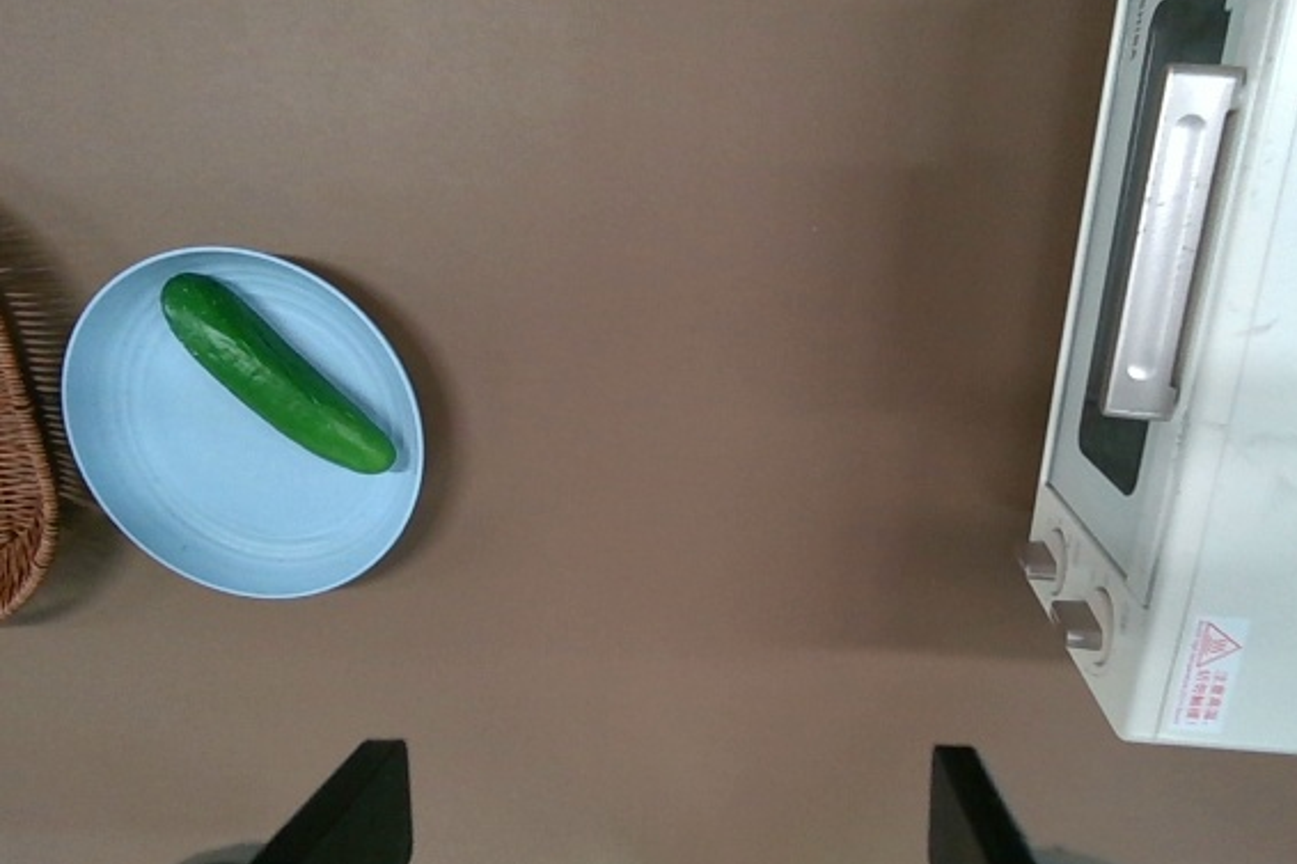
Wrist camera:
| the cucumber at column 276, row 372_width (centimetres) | 4.4 |
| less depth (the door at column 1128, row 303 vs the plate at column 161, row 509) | door |
